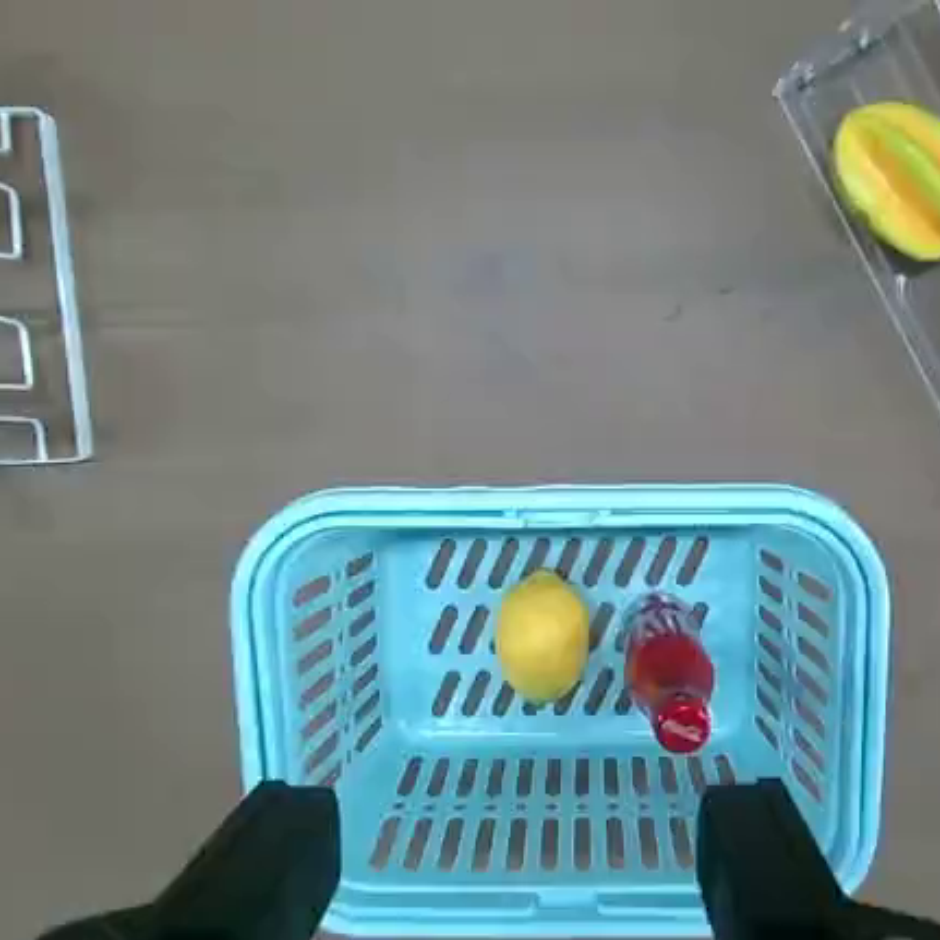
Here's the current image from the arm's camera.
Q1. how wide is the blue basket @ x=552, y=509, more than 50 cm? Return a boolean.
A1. False

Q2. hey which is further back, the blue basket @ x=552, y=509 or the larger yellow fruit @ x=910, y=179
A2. the larger yellow fruit

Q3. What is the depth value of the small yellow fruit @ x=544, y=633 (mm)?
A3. Around 538 mm.

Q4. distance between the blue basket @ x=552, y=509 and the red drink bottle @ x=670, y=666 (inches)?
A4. Looks like 4.6 in.

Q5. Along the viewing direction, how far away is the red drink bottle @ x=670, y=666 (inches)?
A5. Close to 18.0 in.

